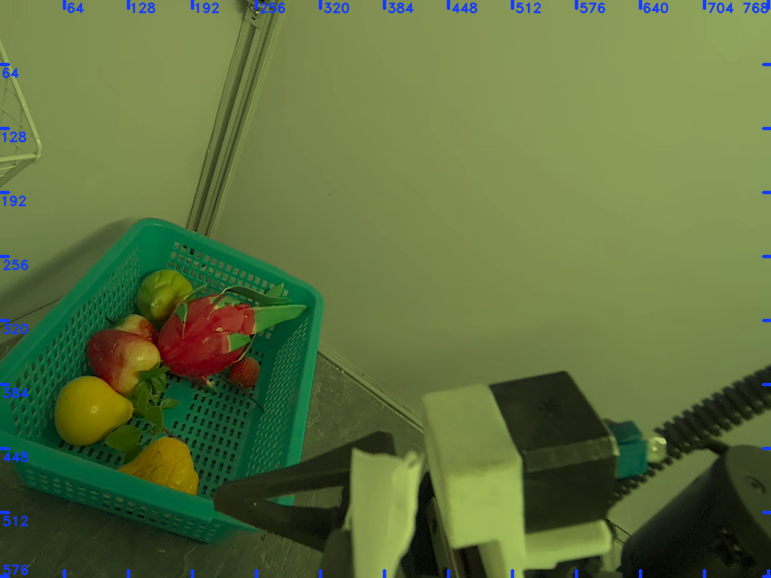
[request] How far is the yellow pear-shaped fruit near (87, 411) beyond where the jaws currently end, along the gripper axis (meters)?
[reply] ~0.288 m.
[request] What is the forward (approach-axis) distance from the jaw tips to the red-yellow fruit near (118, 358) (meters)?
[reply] ~0.339 m.
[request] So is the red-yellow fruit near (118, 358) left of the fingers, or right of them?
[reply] Left.
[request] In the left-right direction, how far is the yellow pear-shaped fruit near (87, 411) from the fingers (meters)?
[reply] 0.242 m to the left.
